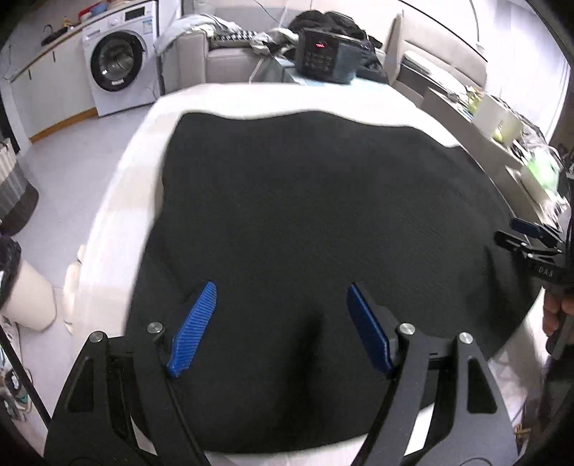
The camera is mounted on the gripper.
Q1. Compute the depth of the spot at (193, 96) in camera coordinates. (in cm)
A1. 38.5 centimeters

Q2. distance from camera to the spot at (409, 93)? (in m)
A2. 1.789 meters

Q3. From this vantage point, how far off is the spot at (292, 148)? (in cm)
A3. 27.7 centimeters

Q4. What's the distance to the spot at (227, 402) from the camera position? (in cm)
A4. 10.9 centimeters

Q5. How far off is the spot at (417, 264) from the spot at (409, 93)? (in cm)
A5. 251.5 centimeters

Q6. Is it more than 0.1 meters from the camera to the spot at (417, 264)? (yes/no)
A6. yes

